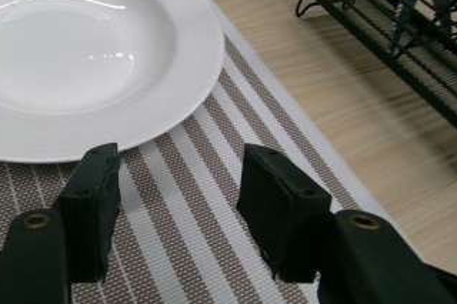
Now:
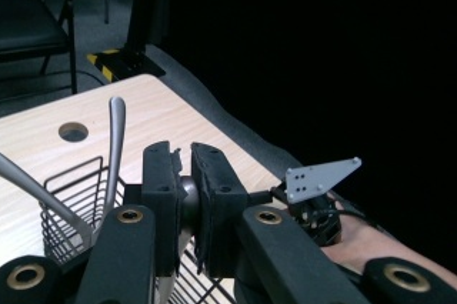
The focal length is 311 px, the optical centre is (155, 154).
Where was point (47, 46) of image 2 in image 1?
out of view
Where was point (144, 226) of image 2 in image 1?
on the gripper
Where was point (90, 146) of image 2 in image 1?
out of view
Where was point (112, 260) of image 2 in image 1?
on the gripper
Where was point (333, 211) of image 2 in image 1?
out of view
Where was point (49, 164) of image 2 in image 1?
out of view
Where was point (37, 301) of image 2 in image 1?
on the gripper
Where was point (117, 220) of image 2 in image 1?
on the gripper
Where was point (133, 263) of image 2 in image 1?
on the gripper
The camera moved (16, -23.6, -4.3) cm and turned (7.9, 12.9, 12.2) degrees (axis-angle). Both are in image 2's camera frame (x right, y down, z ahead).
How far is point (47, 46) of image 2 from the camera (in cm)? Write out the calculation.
Match in image 1: out of view, so can't triangulate
Estimated depth ~ 108.7 cm
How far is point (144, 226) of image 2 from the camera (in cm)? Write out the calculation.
Match in image 1: it moves with the camera, so can't triangulate
Estimated depth ~ 6.8 cm
